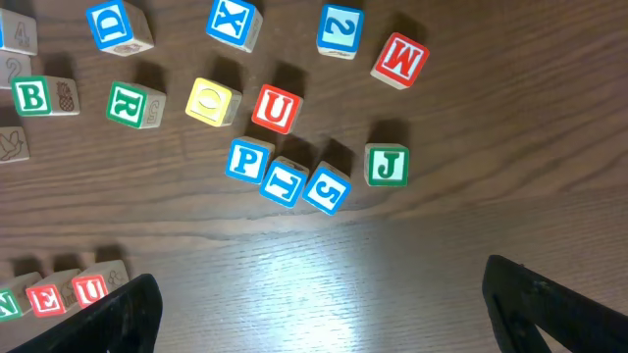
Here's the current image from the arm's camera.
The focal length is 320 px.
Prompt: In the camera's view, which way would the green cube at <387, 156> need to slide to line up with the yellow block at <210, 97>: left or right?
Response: Left

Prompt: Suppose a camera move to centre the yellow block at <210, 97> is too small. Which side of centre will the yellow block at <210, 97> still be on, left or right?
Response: Left

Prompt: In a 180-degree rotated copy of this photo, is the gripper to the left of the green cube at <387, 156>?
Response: No

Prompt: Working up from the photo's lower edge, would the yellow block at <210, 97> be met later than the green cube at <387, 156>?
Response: Yes

